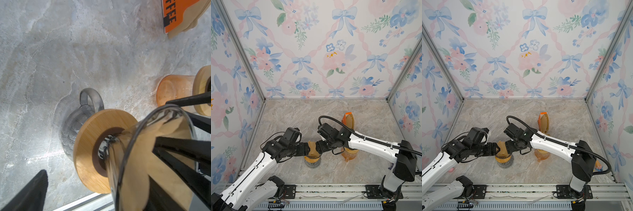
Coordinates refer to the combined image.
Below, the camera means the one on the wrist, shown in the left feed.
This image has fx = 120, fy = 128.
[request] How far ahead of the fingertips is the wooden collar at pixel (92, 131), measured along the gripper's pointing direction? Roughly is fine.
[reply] About 5 centimetres, forward only.
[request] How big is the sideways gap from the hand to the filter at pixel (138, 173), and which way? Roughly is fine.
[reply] 3 centimetres right or so.
